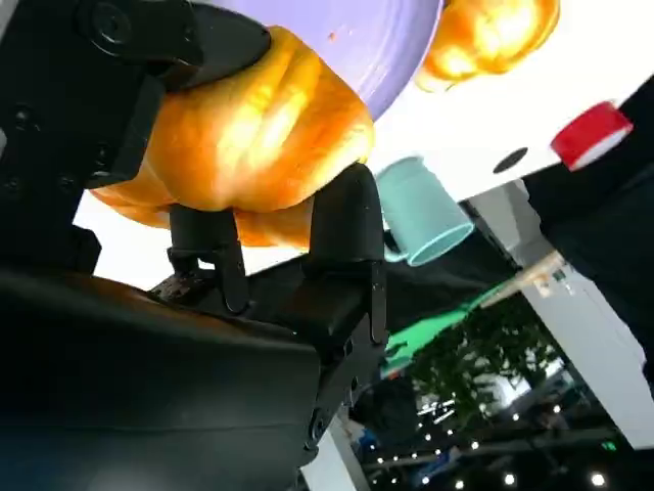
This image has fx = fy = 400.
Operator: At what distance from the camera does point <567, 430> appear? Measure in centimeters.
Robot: It's 442.6 centimeters away.
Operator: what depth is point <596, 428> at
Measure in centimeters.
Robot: About 439.3 centimeters.
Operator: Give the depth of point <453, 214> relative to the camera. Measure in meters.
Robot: The camera is 0.393 meters from point <453, 214>.
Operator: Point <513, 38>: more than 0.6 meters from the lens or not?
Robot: No
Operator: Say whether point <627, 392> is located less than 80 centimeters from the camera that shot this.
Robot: No
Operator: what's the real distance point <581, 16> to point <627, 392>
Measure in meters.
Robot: approx 2.304 meters
